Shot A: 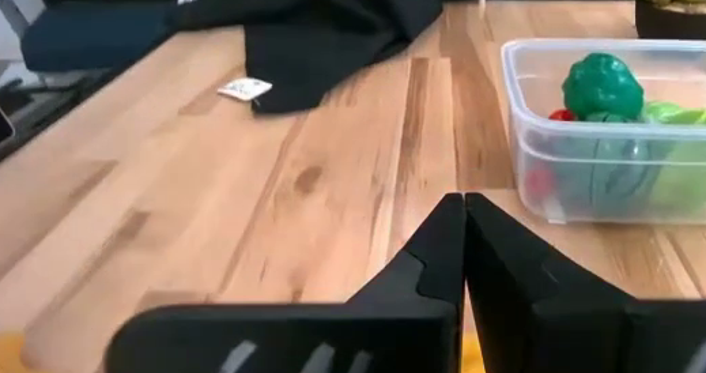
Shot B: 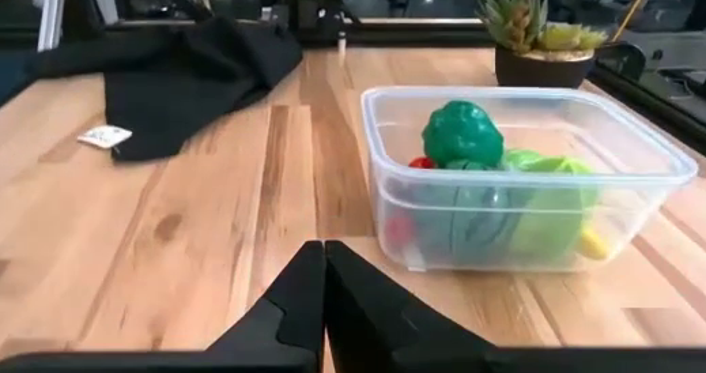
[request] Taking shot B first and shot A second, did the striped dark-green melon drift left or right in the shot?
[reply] right
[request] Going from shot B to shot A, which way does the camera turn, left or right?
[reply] left
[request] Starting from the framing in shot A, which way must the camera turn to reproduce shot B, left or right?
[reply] right
